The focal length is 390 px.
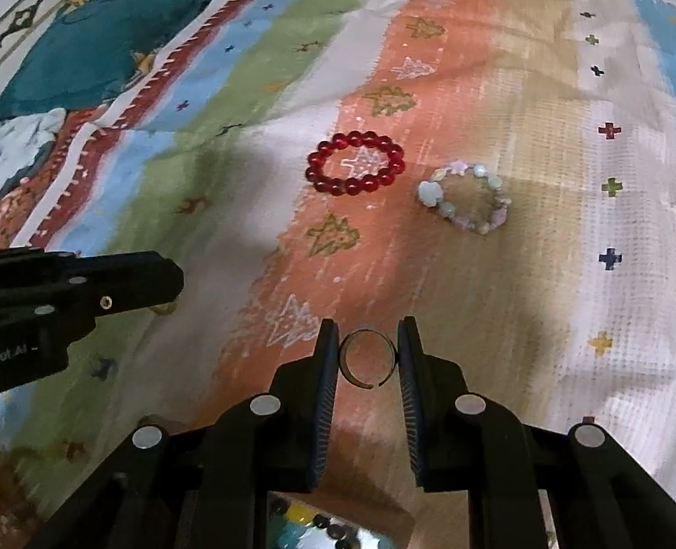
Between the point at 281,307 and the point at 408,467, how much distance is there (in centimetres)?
13.1

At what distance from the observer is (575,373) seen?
0.19m

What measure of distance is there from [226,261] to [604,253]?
0.892 feet

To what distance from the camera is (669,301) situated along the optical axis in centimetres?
18.0

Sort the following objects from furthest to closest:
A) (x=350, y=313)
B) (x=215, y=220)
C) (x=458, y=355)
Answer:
1. (x=215, y=220)
2. (x=350, y=313)
3. (x=458, y=355)

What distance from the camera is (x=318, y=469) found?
76mm

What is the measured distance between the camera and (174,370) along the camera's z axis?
0.839ft

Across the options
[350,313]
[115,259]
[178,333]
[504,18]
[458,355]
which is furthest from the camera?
[504,18]

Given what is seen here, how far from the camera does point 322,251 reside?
0.27 meters

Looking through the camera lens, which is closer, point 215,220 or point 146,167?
point 215,220

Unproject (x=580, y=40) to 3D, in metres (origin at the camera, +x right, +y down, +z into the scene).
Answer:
(0.263, -0.254, 0.306)

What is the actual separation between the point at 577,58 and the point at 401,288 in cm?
31.0

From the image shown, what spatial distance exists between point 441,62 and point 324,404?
0.36 metres

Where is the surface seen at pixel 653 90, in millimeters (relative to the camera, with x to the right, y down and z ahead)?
(295, -169, 245)

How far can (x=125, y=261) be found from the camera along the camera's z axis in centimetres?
14.8

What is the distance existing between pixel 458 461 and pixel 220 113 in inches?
16.14

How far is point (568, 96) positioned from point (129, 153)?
469 millimetres

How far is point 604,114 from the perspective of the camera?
248 millimetres

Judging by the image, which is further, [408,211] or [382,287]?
[408,211]

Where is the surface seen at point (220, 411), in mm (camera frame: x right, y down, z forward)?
(-77, 90, 234)

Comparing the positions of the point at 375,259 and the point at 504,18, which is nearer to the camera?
the point at 375,259

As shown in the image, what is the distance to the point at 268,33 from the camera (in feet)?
1.47

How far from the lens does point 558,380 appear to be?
191 mm
